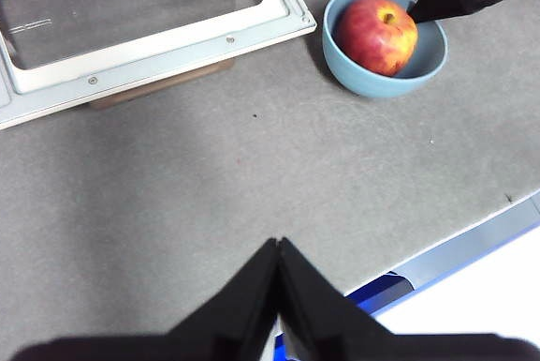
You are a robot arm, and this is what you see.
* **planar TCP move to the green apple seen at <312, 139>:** Green apple not visible.
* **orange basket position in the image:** Not in the image.
